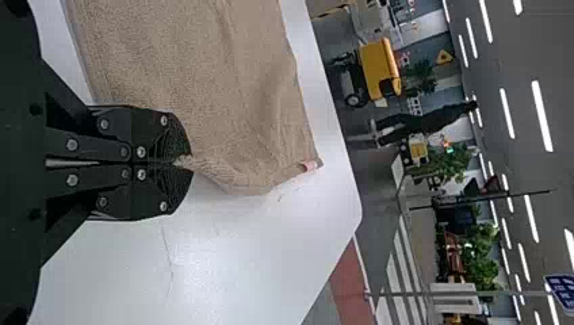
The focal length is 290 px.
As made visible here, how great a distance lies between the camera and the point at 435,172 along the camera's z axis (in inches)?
318.76

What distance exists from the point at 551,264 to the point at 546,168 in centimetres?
271.6

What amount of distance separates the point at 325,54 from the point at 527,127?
5.059m

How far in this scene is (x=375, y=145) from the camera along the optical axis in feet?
17.751

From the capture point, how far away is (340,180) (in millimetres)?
565

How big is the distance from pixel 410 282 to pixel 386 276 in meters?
1.778

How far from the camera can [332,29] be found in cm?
444.2

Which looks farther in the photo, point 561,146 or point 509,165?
point 509,165

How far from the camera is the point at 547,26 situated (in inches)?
163.87

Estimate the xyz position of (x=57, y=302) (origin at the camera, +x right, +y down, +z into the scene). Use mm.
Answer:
(-153, 93, 191)

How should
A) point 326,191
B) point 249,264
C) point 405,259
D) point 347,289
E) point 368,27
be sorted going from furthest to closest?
point 368,27 → point 405,259 → point 347,289 → point 326,191 → point 249,264

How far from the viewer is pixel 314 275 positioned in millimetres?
409

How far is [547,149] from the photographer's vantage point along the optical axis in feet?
16.524

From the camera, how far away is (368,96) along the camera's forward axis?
13.418ft

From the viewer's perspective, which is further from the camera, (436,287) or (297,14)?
(436,287)

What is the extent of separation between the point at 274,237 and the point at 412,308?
5710 millimetres

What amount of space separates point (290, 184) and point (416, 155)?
8.574m

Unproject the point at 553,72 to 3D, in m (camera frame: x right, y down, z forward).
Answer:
(3.859, -1.311, 4.304)

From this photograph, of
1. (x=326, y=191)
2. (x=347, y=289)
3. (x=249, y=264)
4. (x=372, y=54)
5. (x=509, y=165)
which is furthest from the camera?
(x=509, y=165)

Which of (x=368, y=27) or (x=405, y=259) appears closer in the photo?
(x=405, y=259)

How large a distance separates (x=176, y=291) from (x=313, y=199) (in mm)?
248

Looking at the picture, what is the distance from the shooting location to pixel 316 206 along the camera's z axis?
0.457 m

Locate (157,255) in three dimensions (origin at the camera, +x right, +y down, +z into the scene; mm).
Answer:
(-114, 80, 249)
